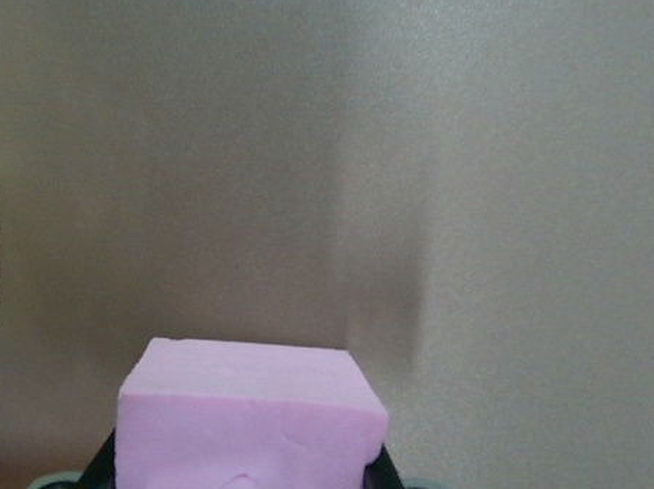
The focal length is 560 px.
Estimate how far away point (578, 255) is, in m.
0.18
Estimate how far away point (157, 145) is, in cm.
18.5
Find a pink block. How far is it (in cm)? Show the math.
Location: (248, 440)
Opposite edges: (117, 464), (360, 478)
Span in pixels = √((360 − 117)² + (478 − 464)²) = 243 px
True span ≈ 5.4 cm
Distance from the camera = focal length × true span ÷ span in pixels = 560 × 5.4 ÷ 243 = 12.4 cm
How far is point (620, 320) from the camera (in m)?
0.18
